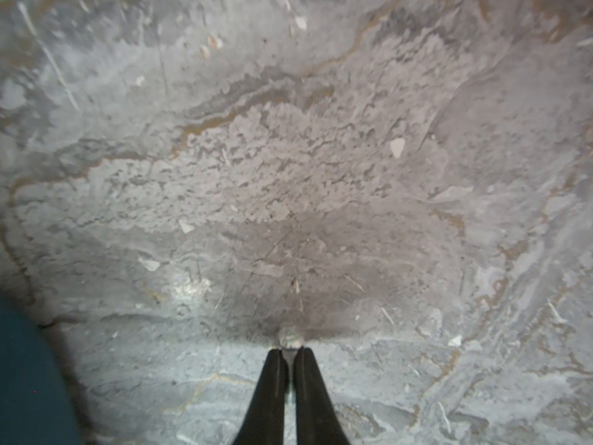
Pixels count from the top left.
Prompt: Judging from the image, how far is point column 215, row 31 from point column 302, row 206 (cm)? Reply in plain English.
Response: Point column 215, row 31 and point column 302, row 206 sit about 5.6 cm from each other.

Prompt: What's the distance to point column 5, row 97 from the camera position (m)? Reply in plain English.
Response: Point column 5, row 97 has a depth from the camera of 0.071 m.

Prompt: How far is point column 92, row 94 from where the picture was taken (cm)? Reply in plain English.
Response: The z-distance from the camera to point column 92, row 94 is 7.3 cm.

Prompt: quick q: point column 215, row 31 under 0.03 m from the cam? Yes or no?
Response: No

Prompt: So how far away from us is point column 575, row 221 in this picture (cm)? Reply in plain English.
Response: Point column 575, row 221 lies at roughly 10.1 cm from the camera.

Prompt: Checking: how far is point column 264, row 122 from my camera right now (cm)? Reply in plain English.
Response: Looking through the camera, point column 264, row 122 is about 8.0 cm away.

